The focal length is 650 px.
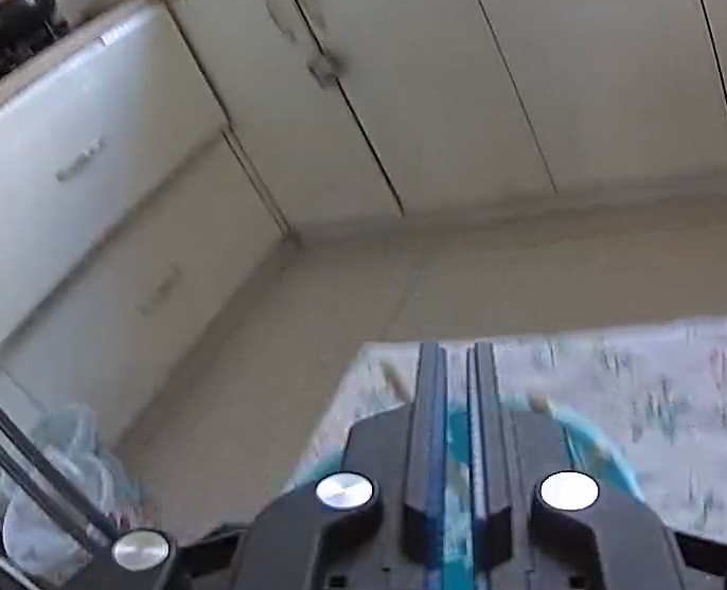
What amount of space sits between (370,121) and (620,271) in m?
0.60

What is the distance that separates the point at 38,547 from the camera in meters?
0.79

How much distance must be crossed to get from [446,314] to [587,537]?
3.929 ft

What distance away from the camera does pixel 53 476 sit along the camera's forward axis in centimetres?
67.3

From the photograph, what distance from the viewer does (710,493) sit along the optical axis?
0.962 ft

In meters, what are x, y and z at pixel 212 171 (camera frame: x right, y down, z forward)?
(-0.367, -0.288, 1.518)

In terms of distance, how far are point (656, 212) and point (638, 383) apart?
914 mm

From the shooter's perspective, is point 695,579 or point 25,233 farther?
point 25,233

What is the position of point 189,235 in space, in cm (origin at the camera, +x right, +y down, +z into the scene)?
(-40.6, -12.8, 147.0)

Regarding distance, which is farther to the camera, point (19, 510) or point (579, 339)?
point (19, 510)

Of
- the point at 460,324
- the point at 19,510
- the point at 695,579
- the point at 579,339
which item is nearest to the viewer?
the point at 695,579

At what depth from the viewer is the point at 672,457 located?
0.32 metres

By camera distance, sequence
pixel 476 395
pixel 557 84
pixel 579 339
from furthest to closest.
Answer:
pixel 557 84, pixel 579 339, pixel 476 395

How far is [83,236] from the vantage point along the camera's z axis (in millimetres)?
1221

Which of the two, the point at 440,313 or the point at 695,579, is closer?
the point at 695,579

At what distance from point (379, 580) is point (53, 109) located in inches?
50.94

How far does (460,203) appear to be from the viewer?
1386 millimetres

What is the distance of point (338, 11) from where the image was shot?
1182 millimetres

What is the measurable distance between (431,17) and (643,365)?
2.985 ft

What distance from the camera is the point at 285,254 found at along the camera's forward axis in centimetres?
172.2

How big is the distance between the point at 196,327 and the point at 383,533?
1.45 meters

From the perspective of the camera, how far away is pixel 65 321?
119.7 cm

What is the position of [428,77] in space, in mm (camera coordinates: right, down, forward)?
(121, -416, 1196)
